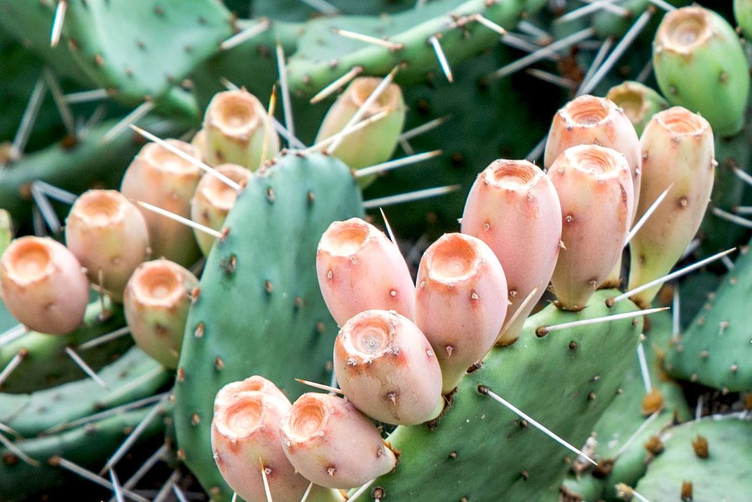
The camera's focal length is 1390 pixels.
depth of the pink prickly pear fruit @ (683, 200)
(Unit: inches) 17.3
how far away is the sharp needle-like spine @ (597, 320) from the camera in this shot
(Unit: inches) 16.8
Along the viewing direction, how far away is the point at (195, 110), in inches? 25.8
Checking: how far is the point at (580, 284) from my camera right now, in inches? 16.5
